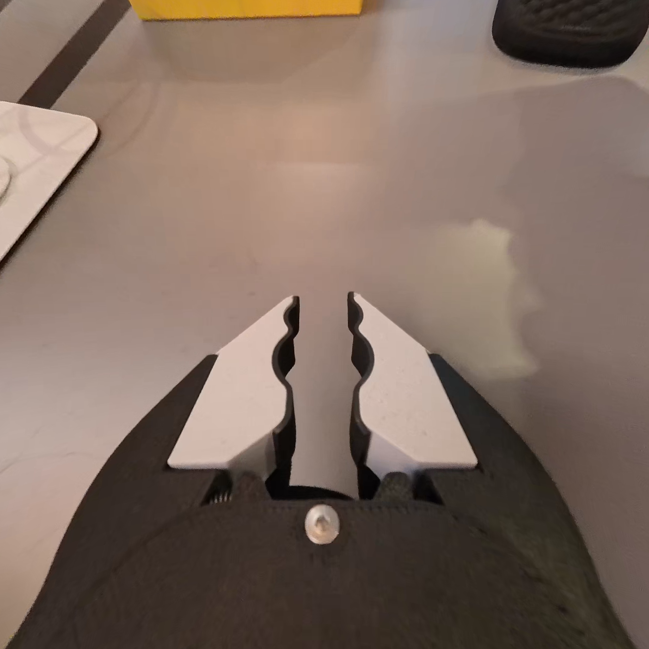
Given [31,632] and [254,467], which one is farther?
[254,467]

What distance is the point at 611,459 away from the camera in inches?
6.17

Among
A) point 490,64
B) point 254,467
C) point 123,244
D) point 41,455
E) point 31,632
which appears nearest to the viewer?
point 31,632

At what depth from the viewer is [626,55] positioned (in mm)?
252

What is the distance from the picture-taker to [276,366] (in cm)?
9.0

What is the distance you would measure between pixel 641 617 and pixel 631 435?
84 millimetres

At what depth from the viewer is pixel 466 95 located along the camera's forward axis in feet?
0.858

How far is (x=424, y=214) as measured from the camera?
22.2 centimetres

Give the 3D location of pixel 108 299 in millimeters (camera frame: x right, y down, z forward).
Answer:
(-165, -19, 218)

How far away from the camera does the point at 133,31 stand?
0.341 m

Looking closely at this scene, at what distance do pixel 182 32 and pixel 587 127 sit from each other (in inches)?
16.93

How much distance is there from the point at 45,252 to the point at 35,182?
7.9cm

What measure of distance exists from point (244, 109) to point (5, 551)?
0.378 meters

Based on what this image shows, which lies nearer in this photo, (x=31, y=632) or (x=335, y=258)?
(x=31, y=632)

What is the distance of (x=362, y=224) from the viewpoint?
22.4 cm

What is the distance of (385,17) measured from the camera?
31.0 centimetres

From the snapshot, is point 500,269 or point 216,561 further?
point 500,269

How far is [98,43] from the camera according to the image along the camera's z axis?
33.8 centimetres

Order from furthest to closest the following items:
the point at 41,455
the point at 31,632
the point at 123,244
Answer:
the point at 123,244 → the point at 41,455 → the point at 31,632

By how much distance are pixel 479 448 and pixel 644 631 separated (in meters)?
0.177

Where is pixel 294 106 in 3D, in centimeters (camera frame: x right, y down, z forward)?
(-2.8, -20.8, 27.5)

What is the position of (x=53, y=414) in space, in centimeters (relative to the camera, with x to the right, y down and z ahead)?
(-18.2, 6.1, 19.1)

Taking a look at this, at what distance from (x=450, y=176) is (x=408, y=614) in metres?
0.267
